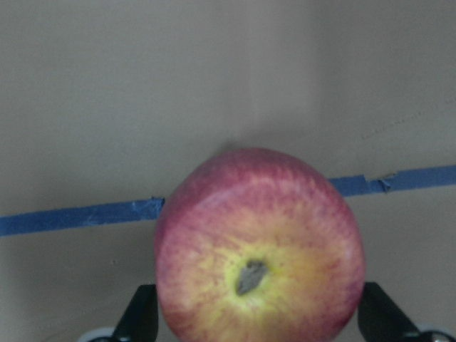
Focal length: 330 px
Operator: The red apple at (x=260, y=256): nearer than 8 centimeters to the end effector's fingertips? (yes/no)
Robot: yes
